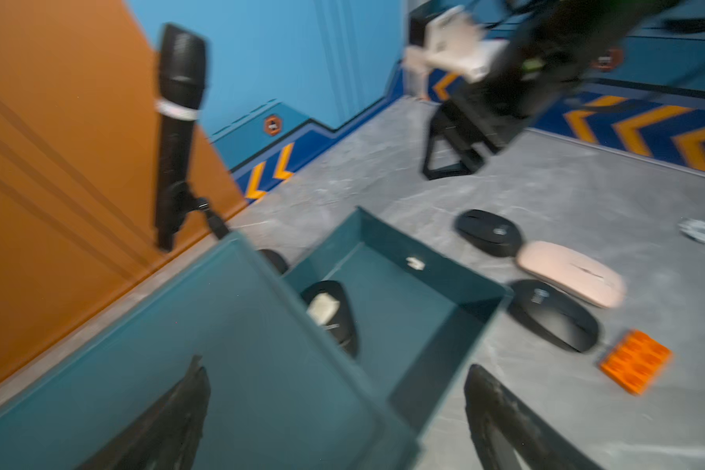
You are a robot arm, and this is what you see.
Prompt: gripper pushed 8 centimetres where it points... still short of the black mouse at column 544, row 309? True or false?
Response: true

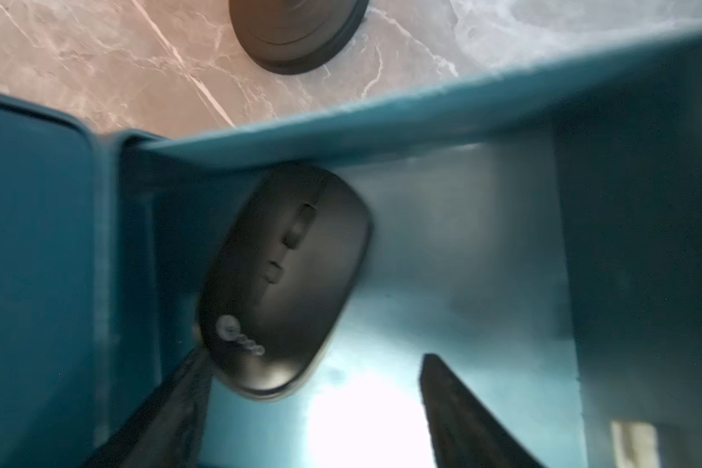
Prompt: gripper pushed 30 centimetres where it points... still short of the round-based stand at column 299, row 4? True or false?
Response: false

